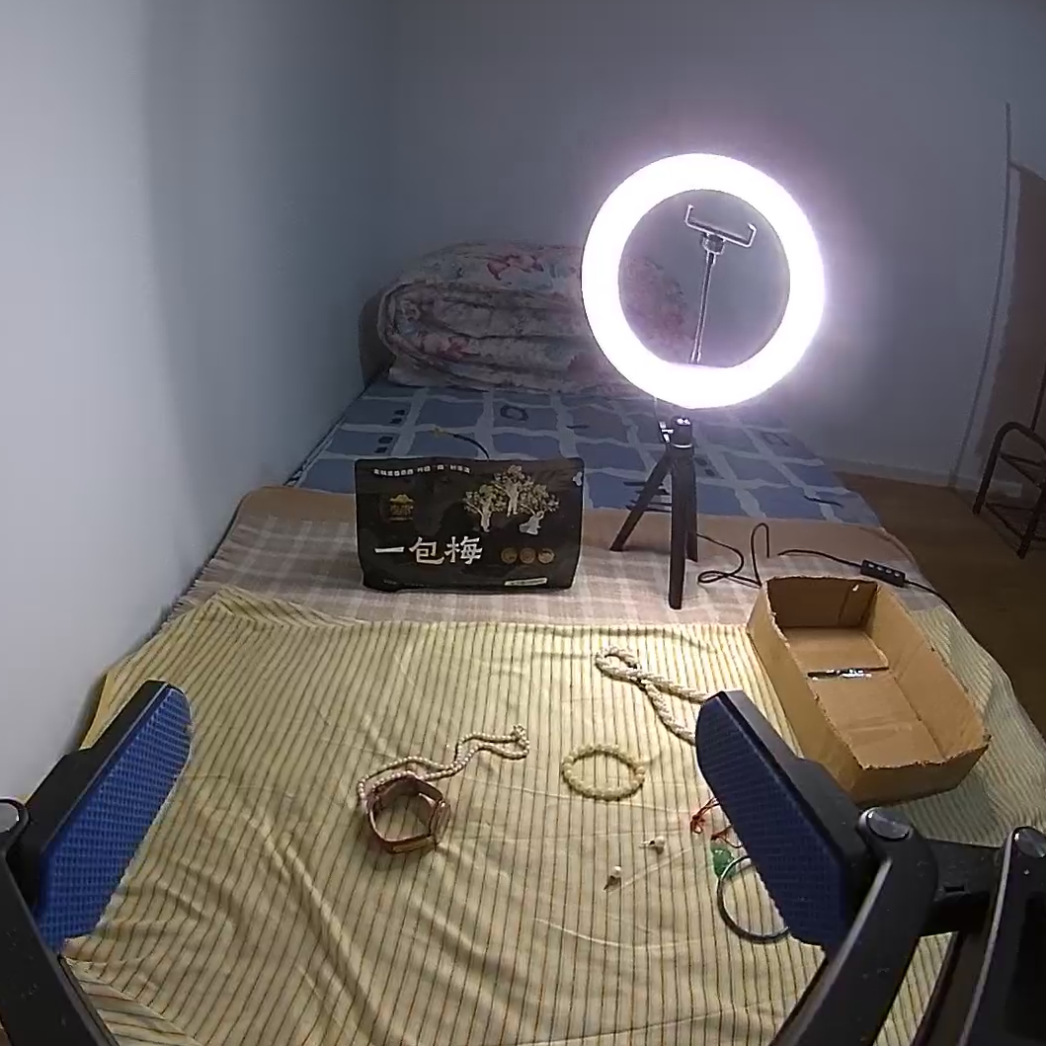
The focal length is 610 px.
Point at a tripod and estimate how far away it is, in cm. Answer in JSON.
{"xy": [673, 466], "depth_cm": 63.2}
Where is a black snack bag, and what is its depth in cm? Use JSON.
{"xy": [437, 520], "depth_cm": 63.6}
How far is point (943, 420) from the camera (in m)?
1.692
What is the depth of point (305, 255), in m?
0.941
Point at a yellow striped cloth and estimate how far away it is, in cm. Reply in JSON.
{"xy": [273, 965], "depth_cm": 29.4}
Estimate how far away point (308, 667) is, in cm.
54.0
